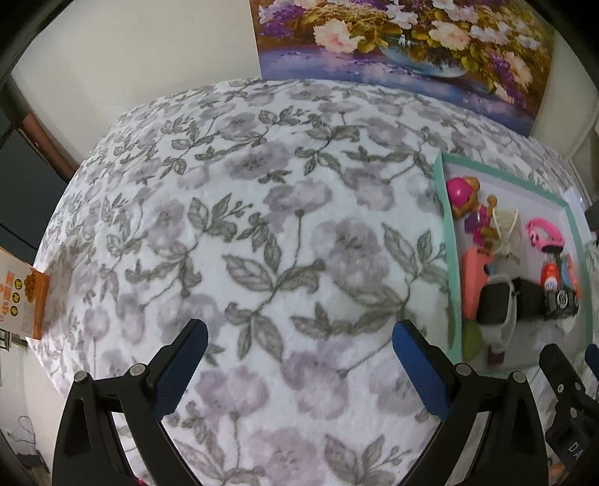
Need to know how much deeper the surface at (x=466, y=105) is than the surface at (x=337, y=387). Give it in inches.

4.7 inches

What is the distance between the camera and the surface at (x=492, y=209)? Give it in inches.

6.7 inches

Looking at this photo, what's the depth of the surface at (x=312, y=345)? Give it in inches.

7.0 inches

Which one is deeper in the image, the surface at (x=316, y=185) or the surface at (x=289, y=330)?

the surface at (x=316, y=185)

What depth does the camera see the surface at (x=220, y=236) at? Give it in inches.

8.9 inches

